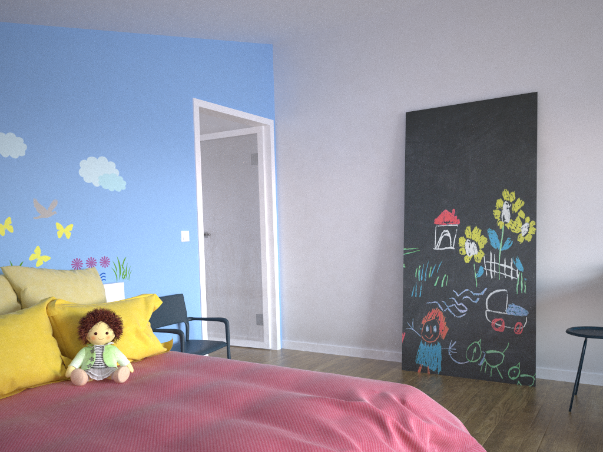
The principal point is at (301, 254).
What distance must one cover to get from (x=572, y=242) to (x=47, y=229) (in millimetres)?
3347

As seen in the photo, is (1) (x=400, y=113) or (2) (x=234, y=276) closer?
(1) (x=400, y=113)

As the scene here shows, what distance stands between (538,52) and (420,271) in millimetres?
1733

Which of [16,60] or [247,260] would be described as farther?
[247,260]

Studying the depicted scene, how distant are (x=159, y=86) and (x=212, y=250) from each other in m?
1.86

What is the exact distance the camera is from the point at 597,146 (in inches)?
136

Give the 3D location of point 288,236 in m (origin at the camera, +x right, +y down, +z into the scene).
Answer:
(-0.12, -0.17, 4.82)

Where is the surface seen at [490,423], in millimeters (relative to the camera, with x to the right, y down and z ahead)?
(1047, 937, 2894)

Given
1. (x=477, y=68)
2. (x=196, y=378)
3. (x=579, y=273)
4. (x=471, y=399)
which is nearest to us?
(x=196, y=378)

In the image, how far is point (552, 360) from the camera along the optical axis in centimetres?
367

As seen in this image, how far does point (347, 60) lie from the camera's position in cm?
440

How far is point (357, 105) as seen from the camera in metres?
4.37

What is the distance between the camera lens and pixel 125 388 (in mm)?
2178

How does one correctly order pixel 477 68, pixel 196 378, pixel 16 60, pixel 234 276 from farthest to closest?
pixel 234 276 → pixel 477 68 → pixel 16 60 → pixel 196 378

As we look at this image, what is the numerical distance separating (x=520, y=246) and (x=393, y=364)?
136cm

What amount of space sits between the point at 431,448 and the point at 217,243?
3.53 m

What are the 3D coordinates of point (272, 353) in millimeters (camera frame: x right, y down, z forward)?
(-259, 894, 4721)

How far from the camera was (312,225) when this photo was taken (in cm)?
467

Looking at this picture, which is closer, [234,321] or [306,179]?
[306,179]

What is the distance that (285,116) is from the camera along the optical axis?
4770mm

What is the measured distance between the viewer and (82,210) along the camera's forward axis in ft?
10.4

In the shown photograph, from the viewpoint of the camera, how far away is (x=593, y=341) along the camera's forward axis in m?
3.52

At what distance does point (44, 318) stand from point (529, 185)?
10.2ft
